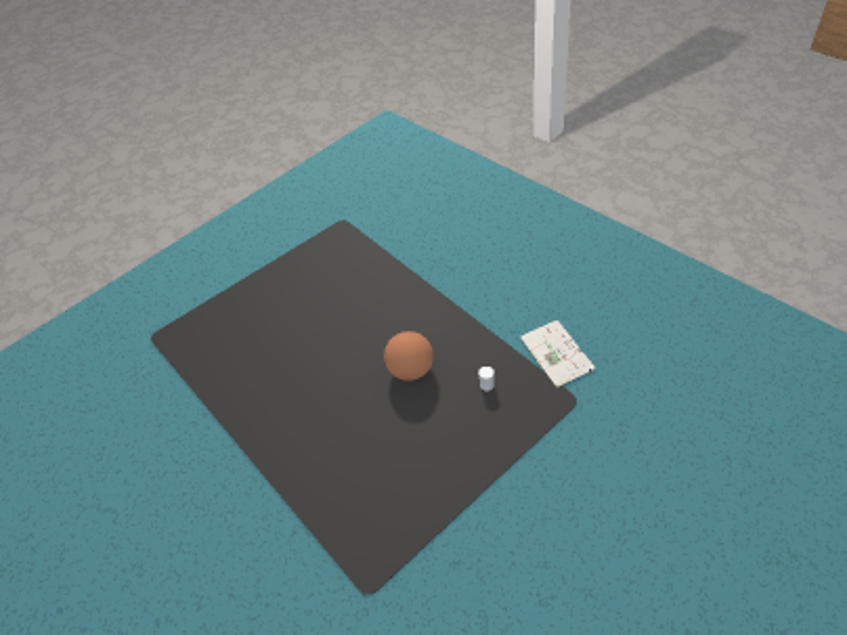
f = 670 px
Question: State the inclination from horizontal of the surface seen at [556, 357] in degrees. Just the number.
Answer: 0

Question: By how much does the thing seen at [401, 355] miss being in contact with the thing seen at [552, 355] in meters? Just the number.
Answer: 0.114

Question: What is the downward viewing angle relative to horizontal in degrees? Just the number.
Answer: 49

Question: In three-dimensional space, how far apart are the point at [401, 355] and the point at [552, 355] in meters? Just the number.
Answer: 0.183

